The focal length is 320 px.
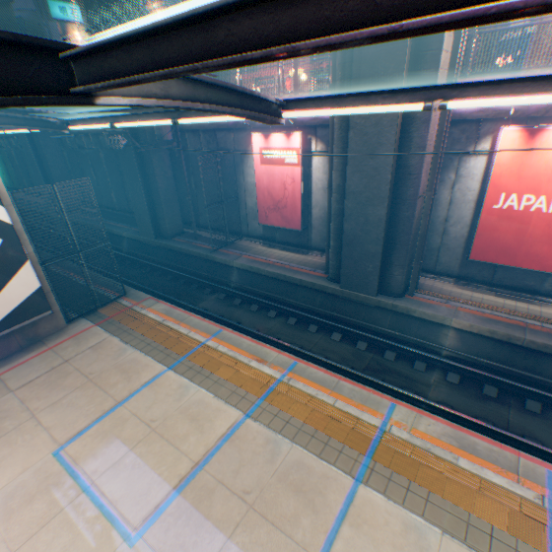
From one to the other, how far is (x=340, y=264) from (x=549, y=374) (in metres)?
7.45

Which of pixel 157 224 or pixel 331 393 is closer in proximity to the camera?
pixel 331 393

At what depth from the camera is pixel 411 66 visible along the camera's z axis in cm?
926

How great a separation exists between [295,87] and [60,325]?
13.9 m

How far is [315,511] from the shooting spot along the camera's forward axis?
5687 millimetres

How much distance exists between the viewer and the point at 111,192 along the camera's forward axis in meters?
25.5

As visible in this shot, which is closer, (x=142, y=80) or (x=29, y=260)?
(x=142, y=80)

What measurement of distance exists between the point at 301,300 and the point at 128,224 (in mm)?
15586

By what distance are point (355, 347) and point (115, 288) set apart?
986 cm

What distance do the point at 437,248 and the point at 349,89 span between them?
693 centimetres

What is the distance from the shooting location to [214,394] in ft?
27.2

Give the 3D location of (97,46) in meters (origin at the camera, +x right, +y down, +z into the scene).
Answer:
(-1.27, -1.62, 2.27)

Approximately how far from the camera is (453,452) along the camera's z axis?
6646 mm

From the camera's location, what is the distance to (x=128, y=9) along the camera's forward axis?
14.9 m

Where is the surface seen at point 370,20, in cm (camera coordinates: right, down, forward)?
(39, -107, 138)

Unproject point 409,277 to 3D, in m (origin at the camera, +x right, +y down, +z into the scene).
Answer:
(5.40, 0.09, 12.95)

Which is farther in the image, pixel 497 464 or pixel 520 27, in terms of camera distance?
pixel 520 27

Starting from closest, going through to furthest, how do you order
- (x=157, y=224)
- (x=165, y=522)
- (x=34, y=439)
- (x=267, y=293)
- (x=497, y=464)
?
(x=165, y=522) → (x=497, y=464) → (x=34, y=439) → (x=267, y=293) → (x=157, y=224)

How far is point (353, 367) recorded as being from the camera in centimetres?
1073

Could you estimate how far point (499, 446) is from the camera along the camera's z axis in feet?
22.2

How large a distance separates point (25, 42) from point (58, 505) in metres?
7.58

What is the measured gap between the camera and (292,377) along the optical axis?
8778 millimetres

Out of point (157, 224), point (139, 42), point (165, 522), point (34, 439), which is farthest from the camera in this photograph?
point (157, 224)
